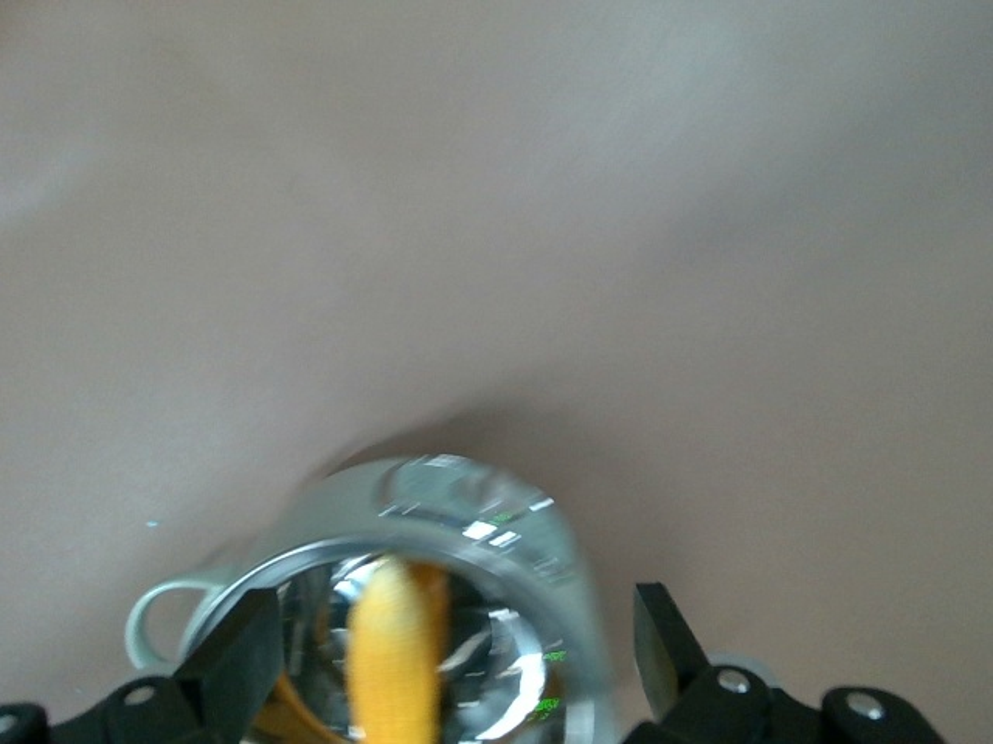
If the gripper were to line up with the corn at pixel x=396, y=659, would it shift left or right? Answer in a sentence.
Horizontally, the corn at pixel x=396, y=659 is offset from the gripper to the left.
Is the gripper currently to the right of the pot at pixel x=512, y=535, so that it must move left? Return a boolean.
false
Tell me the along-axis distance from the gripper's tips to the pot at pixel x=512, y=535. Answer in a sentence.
Ignoring sideways offset, the pot at pixel x=512, y=535 is ahead of the fingertips along the approach axis by 0.145m.
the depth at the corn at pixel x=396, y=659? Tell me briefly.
The scene depth at the corn at pixel x=396, y=659 is 0.301m.
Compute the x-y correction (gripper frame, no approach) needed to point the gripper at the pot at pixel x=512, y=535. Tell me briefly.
It's 0.019m right and 0.041m down.
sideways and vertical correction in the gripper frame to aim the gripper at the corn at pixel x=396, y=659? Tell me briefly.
Go 0.040m left and 0.099m down.
